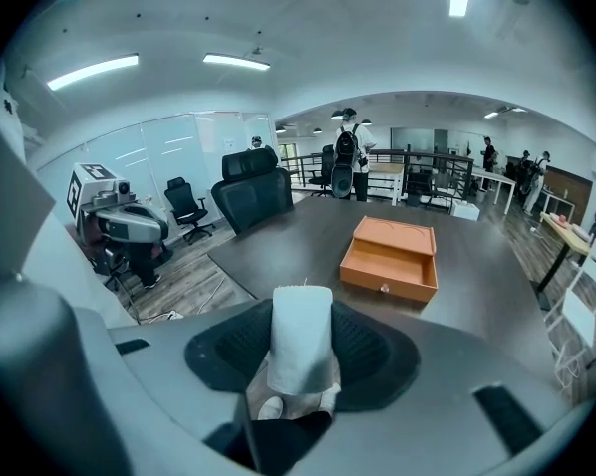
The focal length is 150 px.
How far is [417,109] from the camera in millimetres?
2918

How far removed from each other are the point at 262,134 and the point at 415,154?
12.375ft

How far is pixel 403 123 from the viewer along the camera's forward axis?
3.456 meters

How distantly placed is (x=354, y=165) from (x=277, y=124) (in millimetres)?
3723

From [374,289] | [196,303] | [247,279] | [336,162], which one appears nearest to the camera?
[374,289]

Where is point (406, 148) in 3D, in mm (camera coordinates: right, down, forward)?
(3639, -2961, 3906)

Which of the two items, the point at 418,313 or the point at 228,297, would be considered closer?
the point at 418,313

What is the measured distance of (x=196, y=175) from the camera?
2.654 metres

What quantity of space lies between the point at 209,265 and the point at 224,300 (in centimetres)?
71.3

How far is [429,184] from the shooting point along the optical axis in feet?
6.981

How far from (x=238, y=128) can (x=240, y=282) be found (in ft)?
13.174

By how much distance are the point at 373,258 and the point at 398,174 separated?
2.049m

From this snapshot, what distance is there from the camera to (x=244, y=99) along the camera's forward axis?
110.93 inches

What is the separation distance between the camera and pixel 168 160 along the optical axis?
7.064 feet

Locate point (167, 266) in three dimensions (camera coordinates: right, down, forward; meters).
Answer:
(-1.969, 0.453, 1.864)

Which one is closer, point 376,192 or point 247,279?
point 247,279

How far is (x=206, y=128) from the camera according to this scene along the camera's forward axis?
2.496 m

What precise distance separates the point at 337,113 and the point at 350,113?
304.4 centimetres

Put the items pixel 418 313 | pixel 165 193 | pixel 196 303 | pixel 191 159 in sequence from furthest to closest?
pixel 191 159 > pixel 165 193 > pixel 196 303 > pixel 418 313

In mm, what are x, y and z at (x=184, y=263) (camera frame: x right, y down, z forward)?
(-1652, 388, 1900)

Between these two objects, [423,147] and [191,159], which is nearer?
[191,159]

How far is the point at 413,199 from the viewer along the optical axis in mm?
2308

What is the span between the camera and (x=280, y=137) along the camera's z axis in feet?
13.948
